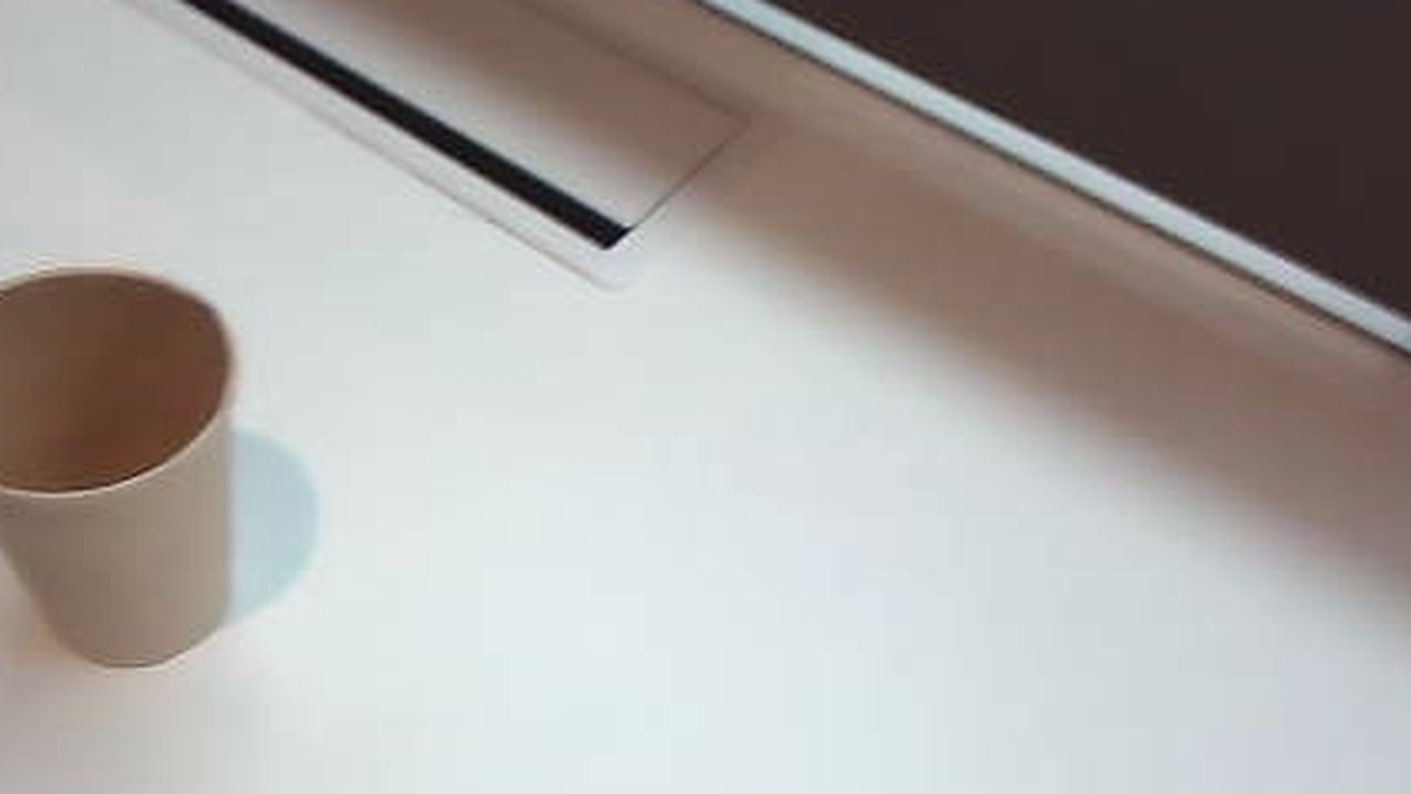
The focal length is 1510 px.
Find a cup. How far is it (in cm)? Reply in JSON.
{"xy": [75, 391], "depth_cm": 40.8}
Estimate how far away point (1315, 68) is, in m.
0.470
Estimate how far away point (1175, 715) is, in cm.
43.5
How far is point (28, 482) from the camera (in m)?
0.413
